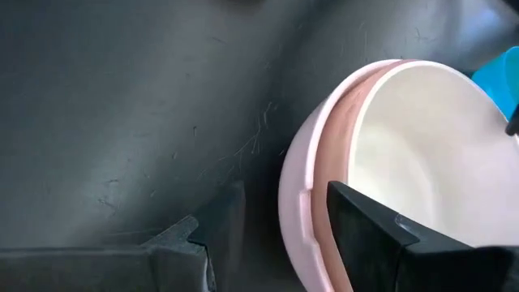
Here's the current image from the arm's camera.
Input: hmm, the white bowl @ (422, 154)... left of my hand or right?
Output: right
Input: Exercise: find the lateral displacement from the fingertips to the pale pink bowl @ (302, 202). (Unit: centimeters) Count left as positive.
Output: -0.8
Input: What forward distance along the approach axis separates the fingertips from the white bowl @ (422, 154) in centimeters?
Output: 9.7
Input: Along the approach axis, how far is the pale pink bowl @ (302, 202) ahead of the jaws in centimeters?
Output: 0.6
